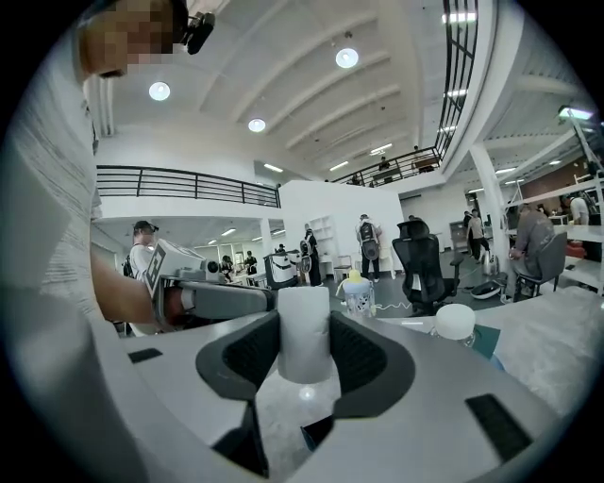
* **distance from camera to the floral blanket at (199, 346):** Can't see any floral blanket
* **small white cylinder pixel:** (304, 344)
